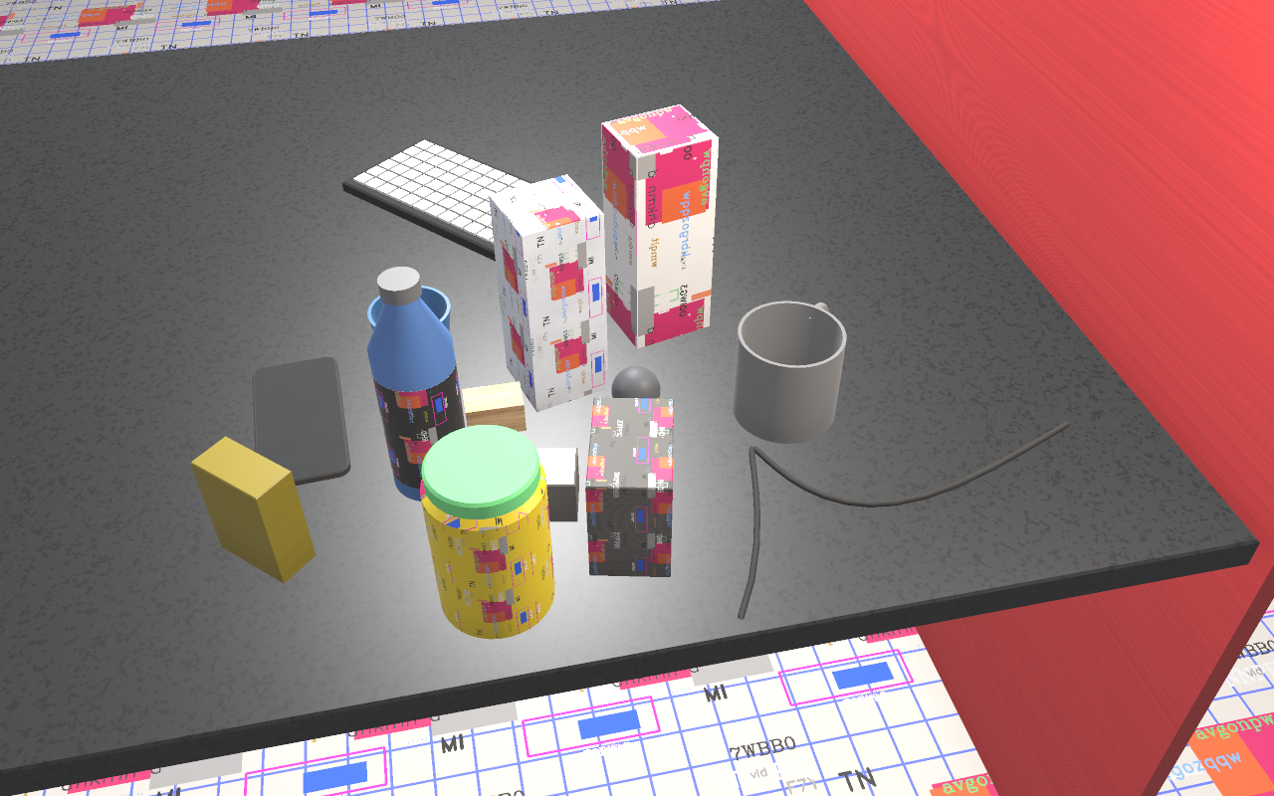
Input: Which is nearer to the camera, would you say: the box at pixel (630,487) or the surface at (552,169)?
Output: The box at pixel (630,487)
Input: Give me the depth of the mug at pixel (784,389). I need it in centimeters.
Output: About 91.1 cm
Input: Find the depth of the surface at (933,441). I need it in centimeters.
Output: About 95.3 cm
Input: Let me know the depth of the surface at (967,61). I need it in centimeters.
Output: About 123.7 cm
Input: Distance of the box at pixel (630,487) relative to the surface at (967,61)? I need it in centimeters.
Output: About 73.5 cm
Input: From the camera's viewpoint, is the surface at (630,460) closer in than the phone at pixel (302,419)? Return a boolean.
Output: True
